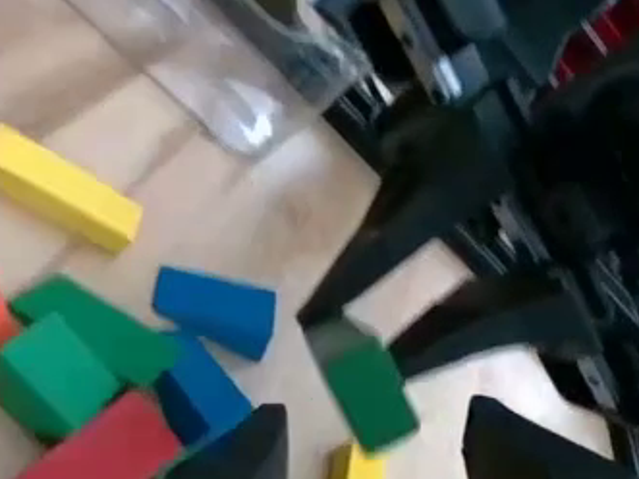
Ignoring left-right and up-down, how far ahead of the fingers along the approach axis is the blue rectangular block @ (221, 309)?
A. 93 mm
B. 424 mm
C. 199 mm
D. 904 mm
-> C
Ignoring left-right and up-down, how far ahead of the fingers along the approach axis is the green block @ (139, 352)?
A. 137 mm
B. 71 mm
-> A
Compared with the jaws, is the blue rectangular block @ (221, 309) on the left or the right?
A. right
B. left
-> B
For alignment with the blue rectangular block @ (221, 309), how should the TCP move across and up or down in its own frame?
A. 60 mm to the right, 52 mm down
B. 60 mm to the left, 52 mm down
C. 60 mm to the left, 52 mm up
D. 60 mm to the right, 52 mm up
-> B
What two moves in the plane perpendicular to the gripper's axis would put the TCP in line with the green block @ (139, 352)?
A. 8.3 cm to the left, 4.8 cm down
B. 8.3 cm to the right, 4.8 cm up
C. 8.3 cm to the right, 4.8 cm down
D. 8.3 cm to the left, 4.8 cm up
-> A
